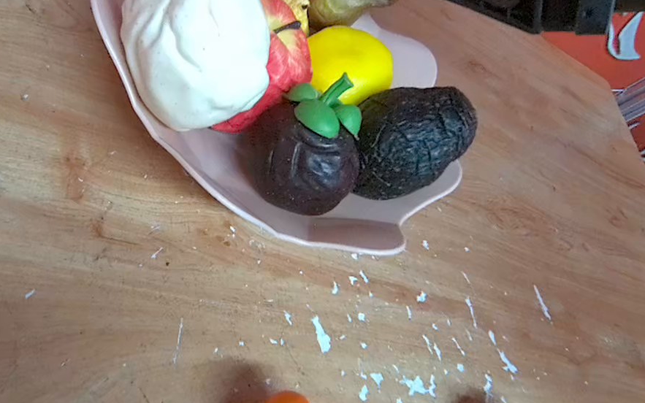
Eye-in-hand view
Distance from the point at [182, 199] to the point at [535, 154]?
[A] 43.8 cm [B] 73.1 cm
A
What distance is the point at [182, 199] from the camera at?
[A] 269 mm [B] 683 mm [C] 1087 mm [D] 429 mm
A
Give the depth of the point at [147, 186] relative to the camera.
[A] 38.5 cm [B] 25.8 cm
B
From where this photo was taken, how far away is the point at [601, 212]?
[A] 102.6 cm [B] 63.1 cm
B
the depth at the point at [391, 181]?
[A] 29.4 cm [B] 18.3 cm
A
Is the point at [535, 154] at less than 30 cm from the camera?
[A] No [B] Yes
A
